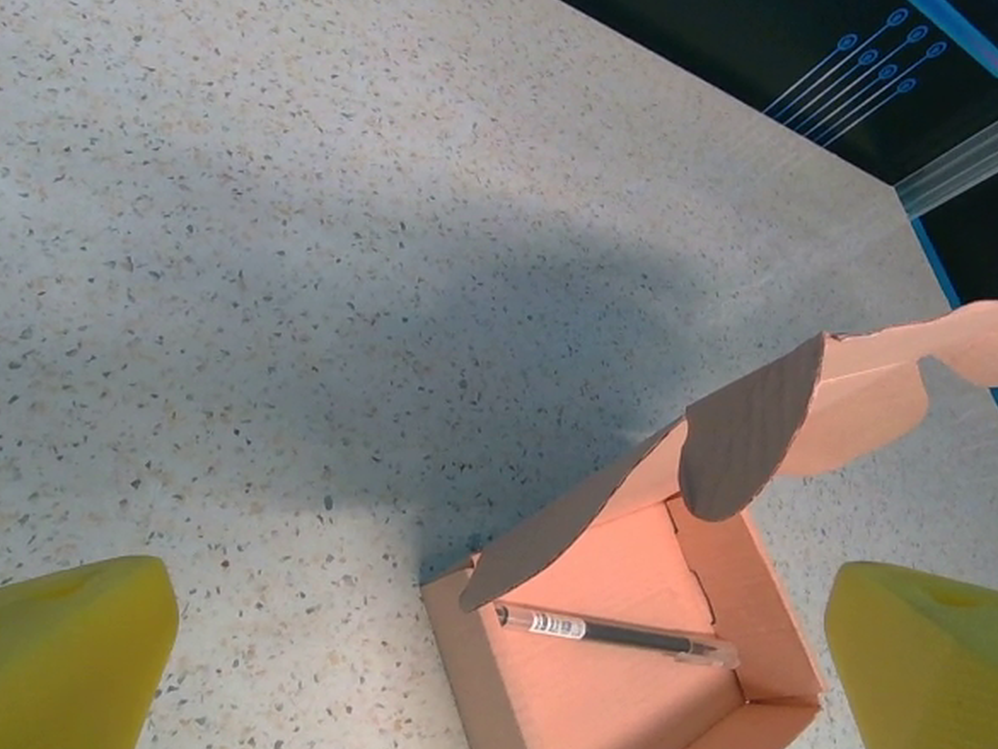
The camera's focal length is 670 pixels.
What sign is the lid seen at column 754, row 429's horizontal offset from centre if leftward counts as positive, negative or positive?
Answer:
negative
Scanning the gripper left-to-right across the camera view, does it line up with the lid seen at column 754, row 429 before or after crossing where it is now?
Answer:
after
